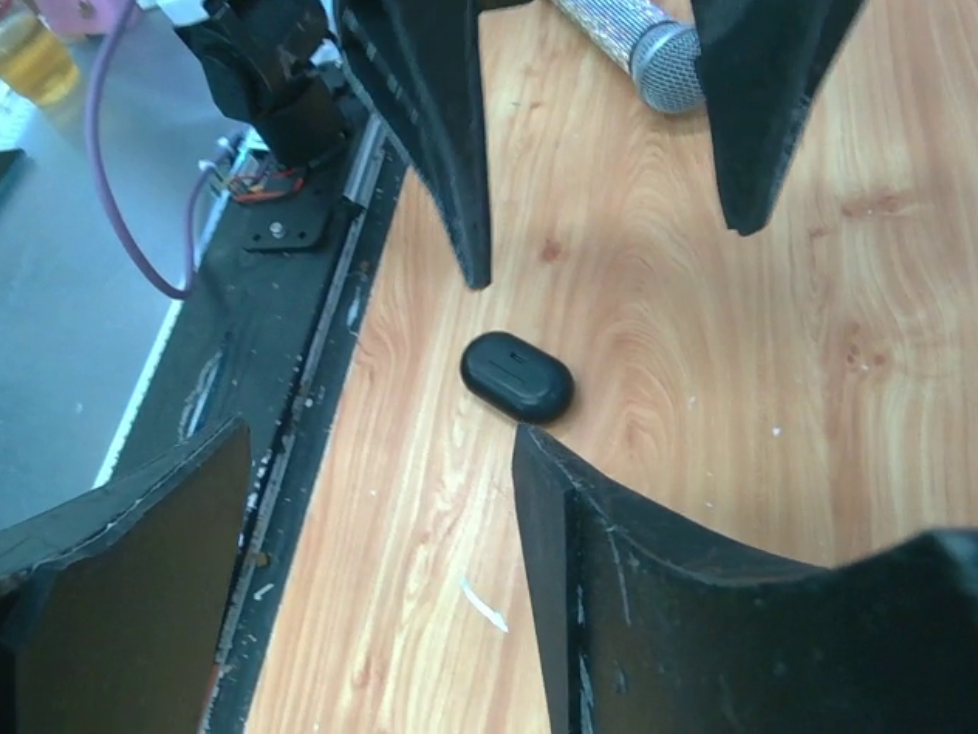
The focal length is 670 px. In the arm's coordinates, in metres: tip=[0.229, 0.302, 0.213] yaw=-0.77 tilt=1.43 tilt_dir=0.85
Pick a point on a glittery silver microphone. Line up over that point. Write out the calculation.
Glittery silver microphone: at (646, 41)
Going straight down, the gripper lands at: (526, 606)
Offset right in the image ≈ 0.109 m
Offset up in the image ≈ 0.307 m
Image right, in the arm's axes = (cos(yaw), sin(yaw)) = (cos(-0.77), sin(-0.77)) = (0.718, -0.696)
Image up, in the arm's axes = (-sin(yaw), cos(yaw)) = (0.696, 0.718)
Move = offset right * image right + offset up * image up = 0.109 * (0.718, -0.696) + 0.307 * (0.696, 0.718) = (0.292, 0.145) m
New position = tip + move = (0.229, 0.302) + (0.292, 0.145) = (0.521, 0.447) m
Distance to move = sqrt(0.292^2 + 0.145^2) = 0.326 m
Lined up to begin with (within 0.02 m)? 0.326 >= 0.02, so no
